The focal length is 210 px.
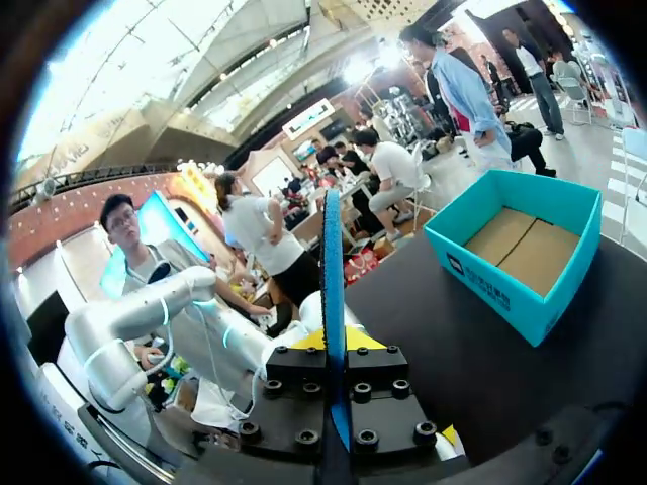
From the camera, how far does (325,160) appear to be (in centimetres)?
376.4

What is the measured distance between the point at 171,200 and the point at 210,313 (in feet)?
14.395

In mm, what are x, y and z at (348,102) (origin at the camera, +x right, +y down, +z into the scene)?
(311, -4577, 5534)

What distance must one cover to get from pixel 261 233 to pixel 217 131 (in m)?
6.045

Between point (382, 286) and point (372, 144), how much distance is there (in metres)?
1.718

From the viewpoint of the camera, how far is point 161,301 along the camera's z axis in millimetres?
350

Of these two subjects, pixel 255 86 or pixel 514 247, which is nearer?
pixel 514 247

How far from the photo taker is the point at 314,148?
20.679ft

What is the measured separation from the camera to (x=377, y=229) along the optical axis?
2583 millimetres

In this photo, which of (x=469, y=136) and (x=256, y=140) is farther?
(x=256, y=140)

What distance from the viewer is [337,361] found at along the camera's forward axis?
0.275 feet

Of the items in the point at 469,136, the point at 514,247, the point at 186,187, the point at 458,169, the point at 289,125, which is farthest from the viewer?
the point at 289,125

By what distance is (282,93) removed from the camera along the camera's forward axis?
5.051 metres

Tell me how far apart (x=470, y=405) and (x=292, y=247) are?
137.5 cm

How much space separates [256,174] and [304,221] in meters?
4.964

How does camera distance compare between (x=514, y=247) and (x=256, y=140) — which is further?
(x=256, y=140)

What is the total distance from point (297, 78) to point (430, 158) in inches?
180.16

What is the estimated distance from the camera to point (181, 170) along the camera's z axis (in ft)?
13.279

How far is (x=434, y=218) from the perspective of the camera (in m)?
0.502

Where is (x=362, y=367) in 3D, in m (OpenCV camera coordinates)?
(0.009, 0.046, 0.073)

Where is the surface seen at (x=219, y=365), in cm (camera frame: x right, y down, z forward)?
(-51.7, 51.0, 72.3)

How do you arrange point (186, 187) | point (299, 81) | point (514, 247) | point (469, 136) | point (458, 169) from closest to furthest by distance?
1. point (514, 247)
2. point (469, 136)
3. point (458, 169)
4. point (186, 187)
5. point (299, 81)

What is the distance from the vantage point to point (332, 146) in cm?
372.3
